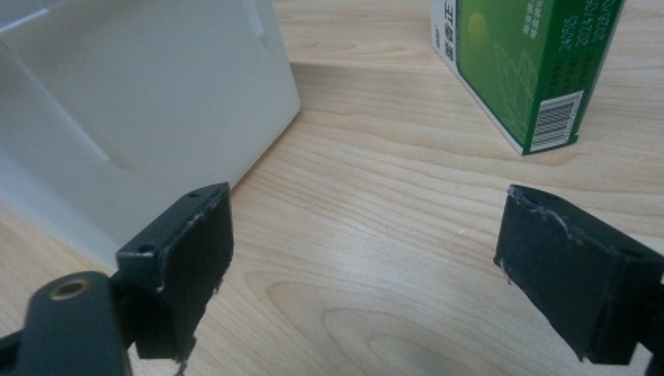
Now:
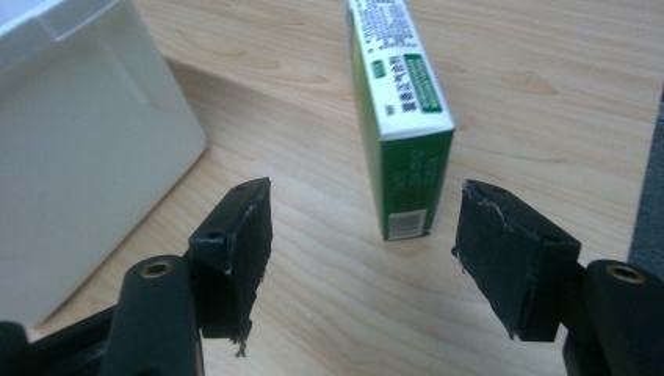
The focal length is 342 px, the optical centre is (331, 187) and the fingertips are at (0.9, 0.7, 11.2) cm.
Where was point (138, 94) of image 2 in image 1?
[255, 22]
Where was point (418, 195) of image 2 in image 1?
[582, 60]
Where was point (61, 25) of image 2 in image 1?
out of view
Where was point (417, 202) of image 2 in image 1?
[576, 77]
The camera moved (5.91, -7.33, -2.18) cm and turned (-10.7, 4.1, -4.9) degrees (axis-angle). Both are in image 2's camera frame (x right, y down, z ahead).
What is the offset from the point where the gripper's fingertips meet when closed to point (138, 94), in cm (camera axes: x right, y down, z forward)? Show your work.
In image 1: (255, 22)
Lens distortion: small
With the camera's turn undone = (255, 22) rotated by (10.7, -4.1, 4.9) degrees = (237, -78)
Disparity in y = -78 − 94 = -172 px
Pixels from centre = -78 − 187 = -265 px
Depth = (focal length × move down − pixels from centre × move ahead) ÷ disparity = (342 × (-7.33) − (-265) × (-2.18)) ÷ (-172) = (-2506.86 − 577.7) ÷ (-172) = -3084.56 ÷ (-172) = 17.9 cm
Right of the camera = (x − centre x) × depth ÷ focal length = (138 − 331) × 17.9 ÷ 342 = -10.1 cm
Down from the camera = (y − centre y) × depth ÷ focal length = (94 − 187) × 17.9 ÷ 342 = -4.9 cm
Offset = (right, down, depth) − fingertips = (-10.1, -4.9, 17.9) − (0.9, 0.7, 11.2) = (-11.0, -5.6, 6.7) cm
Between the fingers? no
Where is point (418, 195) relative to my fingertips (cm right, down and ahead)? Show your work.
In image 1: (582, 60)
Lens distortion: small
With the camera's turn undone = (582, 60) rotated by (10.7, -4.1, 4.9) degrees = (578, 13)
Disparity in y = 13 − 195 = -182 px
Pixels from centre = 13 − 187 = -174 px
Depth = (focal length × move down − pixels from centre × move ahead) ÷ disparity = (342 × (-7.33) − (-174) × (-2.18)) ÷ (-182) = (-2506.86 − 379.32) ÷ (-182) = -2886.18 ÷ (-182) = 15.9 cm
Right of the camera = (x − centre x) × depth ÷ focal length = (418 − 331) × 15.9 ÷ 342 = 4.0 cm
Down from the camera = (y − centre y) × depth ÷ focal length = (195 − 187) × 15.9 ÷ 342 = 0.4 cm
Offset = (right, down, depth) − fingertips = (4.0, 0.4, 15.9) − (0.9, 0.7, 11.2) = (3.1, -0.3, 4.7) cm
Between the fingers? no
